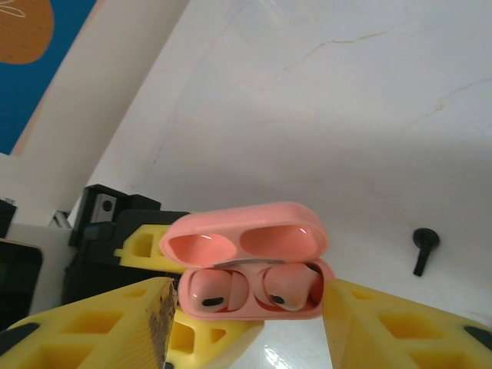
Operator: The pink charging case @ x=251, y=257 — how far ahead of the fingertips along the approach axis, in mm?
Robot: 14 mm
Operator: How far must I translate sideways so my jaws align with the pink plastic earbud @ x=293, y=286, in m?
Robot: right: 0.014 m
